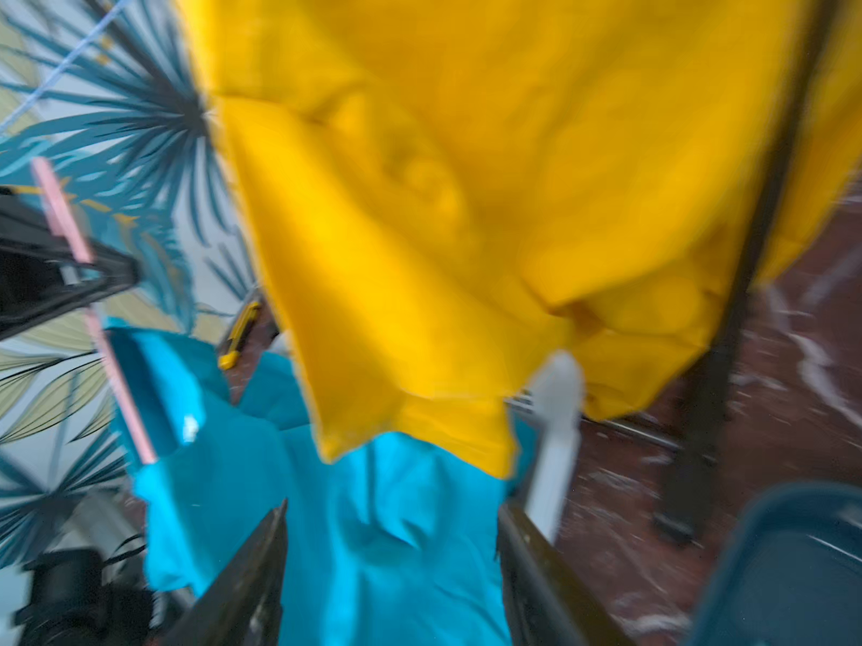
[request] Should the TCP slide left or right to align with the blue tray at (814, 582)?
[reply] From the hand's current position, the blue tray at (814, 582) is to the right.
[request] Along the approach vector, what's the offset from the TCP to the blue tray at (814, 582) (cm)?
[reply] To be level with the blue tray at (814, 582), the gripper must still advance 8.1 centimeters.
